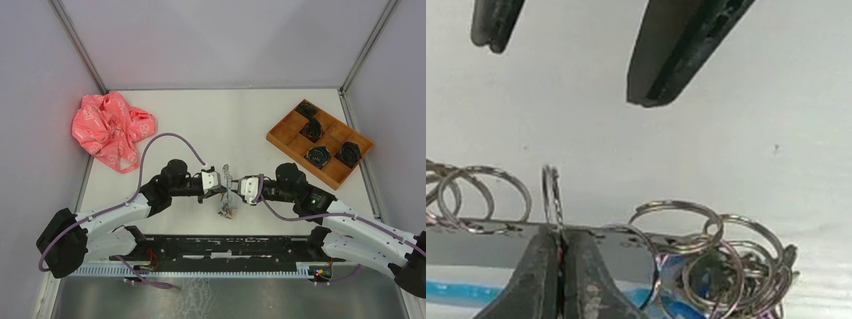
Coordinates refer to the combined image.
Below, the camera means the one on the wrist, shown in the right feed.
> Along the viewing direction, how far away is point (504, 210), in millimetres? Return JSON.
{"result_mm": 297}
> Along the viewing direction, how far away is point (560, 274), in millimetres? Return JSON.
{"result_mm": 119}
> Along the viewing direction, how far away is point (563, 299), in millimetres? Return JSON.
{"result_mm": 107}
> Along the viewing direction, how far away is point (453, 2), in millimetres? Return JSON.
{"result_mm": 345}
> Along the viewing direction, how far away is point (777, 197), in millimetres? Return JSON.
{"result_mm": 296}
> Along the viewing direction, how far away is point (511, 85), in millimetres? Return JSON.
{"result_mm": 323}
